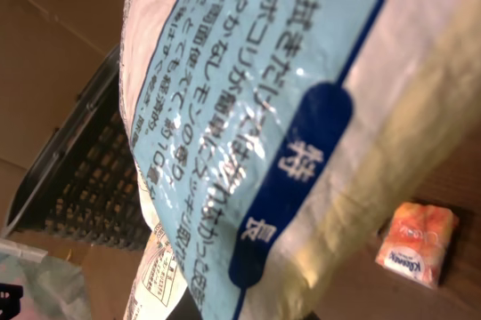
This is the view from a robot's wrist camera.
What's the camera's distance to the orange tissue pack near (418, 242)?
27.3 centimeters.
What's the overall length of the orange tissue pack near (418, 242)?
7.5 centimeters.
